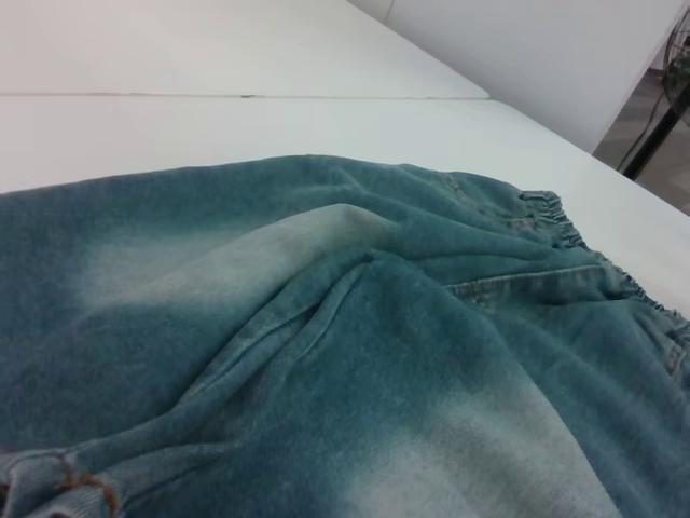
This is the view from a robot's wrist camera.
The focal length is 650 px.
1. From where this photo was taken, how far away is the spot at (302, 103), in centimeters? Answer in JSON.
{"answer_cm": 60.3}
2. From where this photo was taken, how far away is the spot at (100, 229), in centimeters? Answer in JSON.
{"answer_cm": 32.4}
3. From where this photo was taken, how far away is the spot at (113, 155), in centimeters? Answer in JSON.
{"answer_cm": 40.3}
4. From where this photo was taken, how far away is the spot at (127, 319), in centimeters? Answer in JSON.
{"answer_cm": 26.5}
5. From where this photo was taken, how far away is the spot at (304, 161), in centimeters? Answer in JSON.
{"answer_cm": 42.4}
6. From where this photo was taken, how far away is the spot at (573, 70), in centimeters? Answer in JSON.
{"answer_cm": 89.1}
